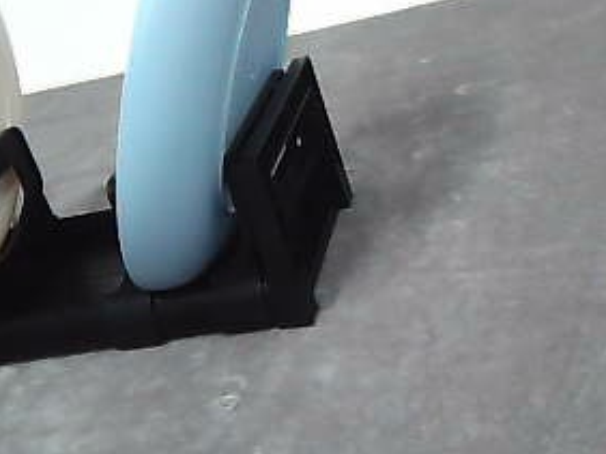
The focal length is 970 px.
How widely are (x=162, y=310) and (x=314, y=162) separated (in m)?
0.104

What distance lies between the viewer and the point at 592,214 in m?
0.416

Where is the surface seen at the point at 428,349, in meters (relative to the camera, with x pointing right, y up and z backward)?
(0.048, -0.047, -0.366)

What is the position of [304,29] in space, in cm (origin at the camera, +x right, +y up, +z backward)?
(0.1, 15.5, -78.5)

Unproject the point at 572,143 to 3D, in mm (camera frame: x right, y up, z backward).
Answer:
(134, 42, -480)

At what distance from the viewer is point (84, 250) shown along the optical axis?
1.714ft

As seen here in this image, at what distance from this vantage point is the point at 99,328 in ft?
1.428

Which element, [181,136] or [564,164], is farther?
[564,164]

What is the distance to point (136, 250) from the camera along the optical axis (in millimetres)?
378

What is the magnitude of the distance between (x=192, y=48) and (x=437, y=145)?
0.216 metres

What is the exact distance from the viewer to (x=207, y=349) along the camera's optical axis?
41.5 cm

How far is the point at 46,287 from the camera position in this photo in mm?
497

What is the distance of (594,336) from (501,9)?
0.399 m

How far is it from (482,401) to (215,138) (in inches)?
5.40

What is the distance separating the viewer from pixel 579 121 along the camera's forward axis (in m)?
0.500

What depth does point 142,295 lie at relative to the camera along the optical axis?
0.424 meters

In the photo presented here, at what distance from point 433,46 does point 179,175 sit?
0.351 meters

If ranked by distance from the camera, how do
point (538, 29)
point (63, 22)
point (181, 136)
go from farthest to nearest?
1. point (63, 22)
2. point (538, 29)
3. point (181, 136)

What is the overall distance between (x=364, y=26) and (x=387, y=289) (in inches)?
14.94

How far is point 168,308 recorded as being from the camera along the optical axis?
0.422 m

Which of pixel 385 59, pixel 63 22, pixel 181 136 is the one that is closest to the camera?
pixel 181 136

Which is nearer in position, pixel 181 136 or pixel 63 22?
pixel 181 136

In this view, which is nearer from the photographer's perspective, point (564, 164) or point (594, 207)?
point (594, 207)
